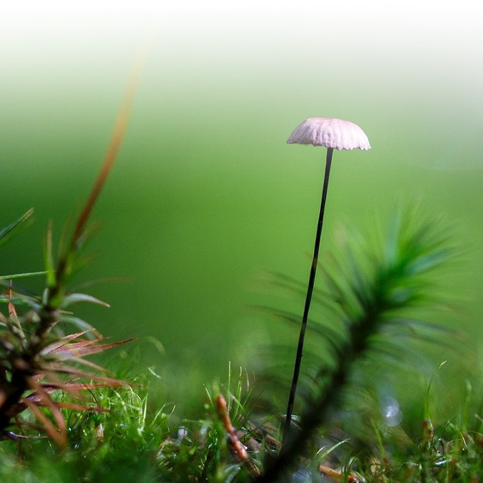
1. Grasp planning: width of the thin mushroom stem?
0.001 metres.
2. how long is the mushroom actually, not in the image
0.039 metres.
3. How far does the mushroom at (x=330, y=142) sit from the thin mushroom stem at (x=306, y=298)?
0.019 metres.
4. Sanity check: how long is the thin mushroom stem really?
0.036 metres.
